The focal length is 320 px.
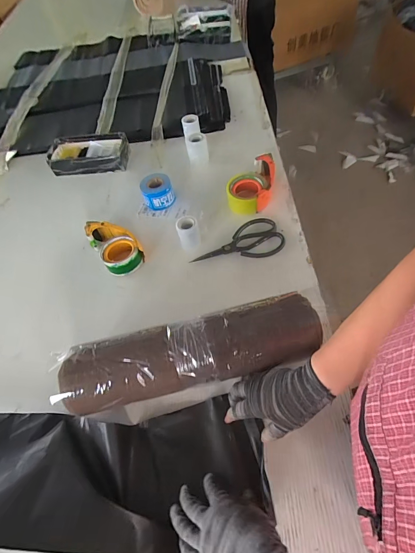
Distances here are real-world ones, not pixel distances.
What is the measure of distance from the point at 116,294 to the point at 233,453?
403 millimetres

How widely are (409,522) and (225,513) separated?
233 millimetres

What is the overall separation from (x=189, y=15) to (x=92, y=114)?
2.682ft

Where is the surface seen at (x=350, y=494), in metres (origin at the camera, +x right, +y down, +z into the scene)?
(0.202, 0.308, 0.430)

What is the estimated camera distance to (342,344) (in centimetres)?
39.9

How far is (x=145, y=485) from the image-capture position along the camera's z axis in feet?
1.534

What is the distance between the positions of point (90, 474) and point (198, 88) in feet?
3.832

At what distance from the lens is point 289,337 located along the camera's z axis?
49.0 centimetres

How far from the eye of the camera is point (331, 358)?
40.4cm

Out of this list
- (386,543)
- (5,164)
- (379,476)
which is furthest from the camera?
(5,164)

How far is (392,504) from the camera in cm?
23.2

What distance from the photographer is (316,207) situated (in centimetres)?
202.1

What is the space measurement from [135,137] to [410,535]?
1.129 meters

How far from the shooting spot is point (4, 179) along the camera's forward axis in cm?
102.0

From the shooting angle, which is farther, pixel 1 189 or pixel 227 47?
pixel 227 47

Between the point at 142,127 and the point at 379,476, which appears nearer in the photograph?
the point at 379,476

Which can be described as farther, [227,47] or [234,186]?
[227,47]

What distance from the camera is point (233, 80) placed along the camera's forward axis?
1.191 m

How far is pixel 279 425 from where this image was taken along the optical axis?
0.433m

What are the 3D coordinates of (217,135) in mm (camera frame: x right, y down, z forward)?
(35, -436, 998)

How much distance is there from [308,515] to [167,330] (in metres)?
0.329

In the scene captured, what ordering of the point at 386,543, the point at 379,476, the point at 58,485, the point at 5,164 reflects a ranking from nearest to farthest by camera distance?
the point at 386,543, the point at 379,476, the point at 58,485, the point at 5,164

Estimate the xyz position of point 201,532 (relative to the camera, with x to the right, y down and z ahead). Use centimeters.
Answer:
(-0.6, 31.5, 38.3)
